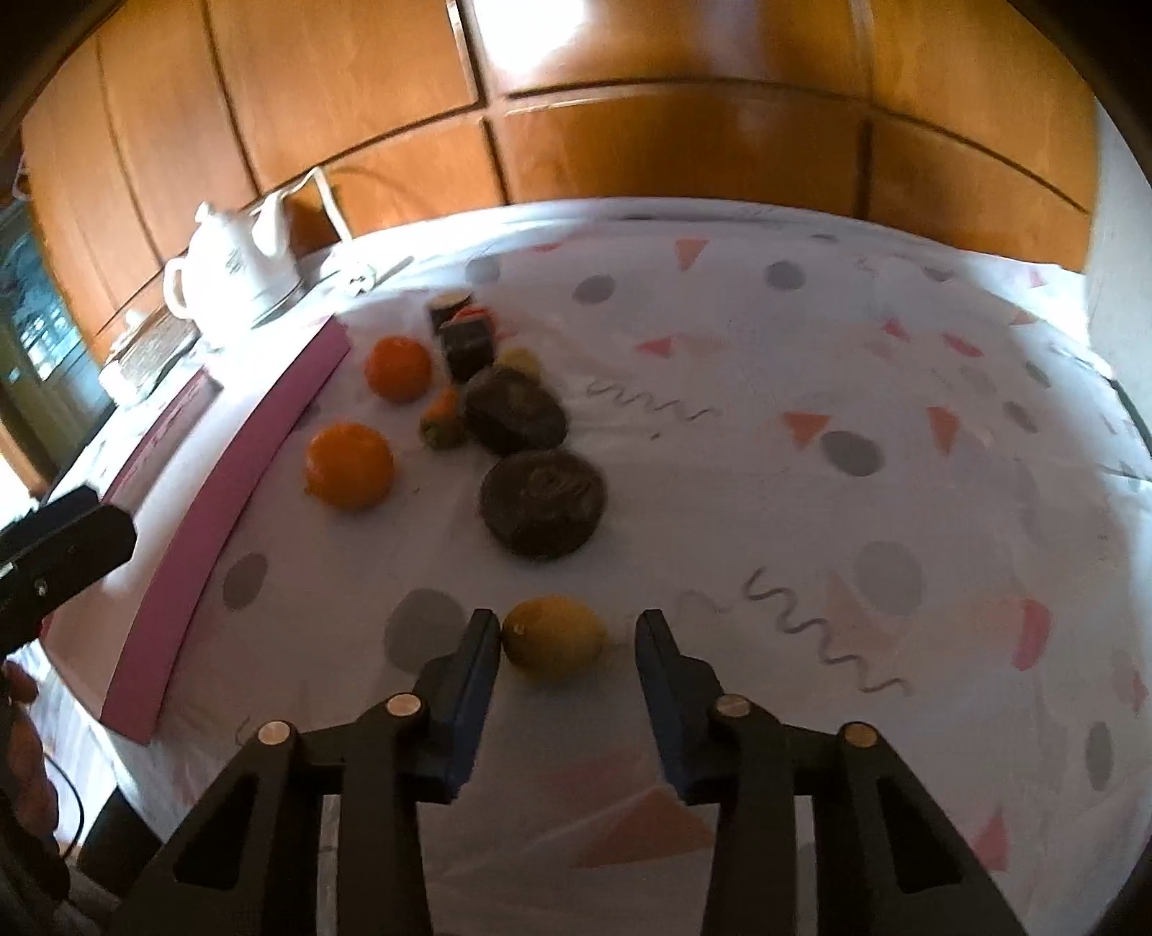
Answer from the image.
A grasp on the small yellow fruit near <554, 635> requires a jaw opening of about 0.03 m.
From where the picture was taken, the patterned cloth is about 0.15 m away.
Measured point to point, the patterned cloth near <878, 489> and the small yellow fruit near <554, 635> are 0.14 m apart.
